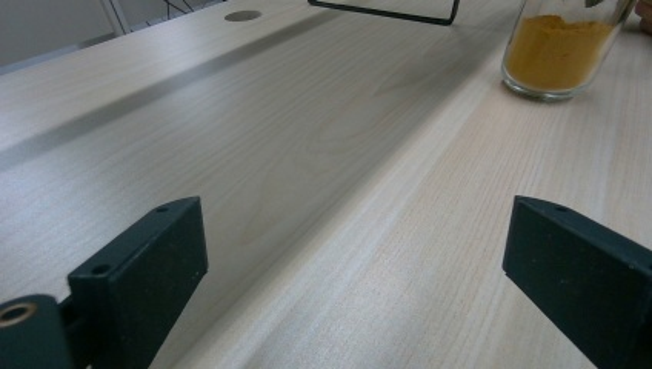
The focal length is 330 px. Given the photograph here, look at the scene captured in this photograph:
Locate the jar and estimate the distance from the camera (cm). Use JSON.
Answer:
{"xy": [558, 46], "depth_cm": 24.1}

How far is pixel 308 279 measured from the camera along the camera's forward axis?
158 millimetres

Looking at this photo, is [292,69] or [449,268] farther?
[292,69]

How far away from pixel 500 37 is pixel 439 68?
11.9 centimetres

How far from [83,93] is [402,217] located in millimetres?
321

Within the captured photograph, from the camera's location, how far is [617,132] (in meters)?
0.23

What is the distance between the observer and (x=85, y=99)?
30.5 centimetres

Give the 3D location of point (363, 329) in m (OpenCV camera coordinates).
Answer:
(0.016, 0.061, 0.139)

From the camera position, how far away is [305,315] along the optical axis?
14.5 cm

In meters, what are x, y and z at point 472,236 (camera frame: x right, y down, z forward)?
(0.076, 0.027, 0.173)

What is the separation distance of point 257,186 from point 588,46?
0.25 m

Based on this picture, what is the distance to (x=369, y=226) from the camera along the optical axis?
181mm

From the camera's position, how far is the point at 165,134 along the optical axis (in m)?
0.26

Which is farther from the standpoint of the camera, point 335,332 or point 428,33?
point 428,33

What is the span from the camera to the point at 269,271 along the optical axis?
6.41 inches

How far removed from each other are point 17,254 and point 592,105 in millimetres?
398

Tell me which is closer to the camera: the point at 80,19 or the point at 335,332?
the point at 335,332

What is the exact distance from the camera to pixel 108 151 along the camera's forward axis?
24.3 centimetres
